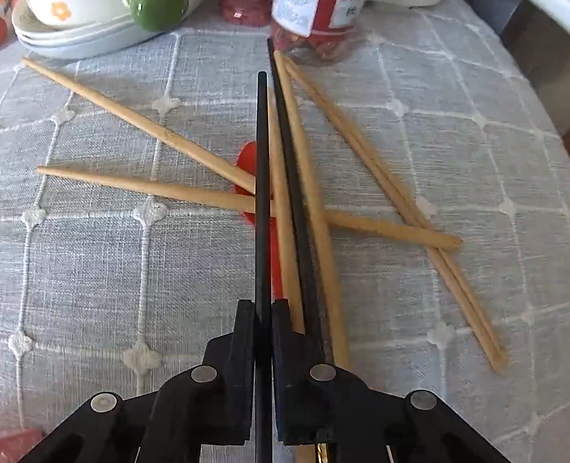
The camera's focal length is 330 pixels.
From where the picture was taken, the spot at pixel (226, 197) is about 15 centimetres away.
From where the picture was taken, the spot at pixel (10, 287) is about 13 centimetres away.
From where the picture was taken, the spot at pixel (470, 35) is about 25 centimetres away.
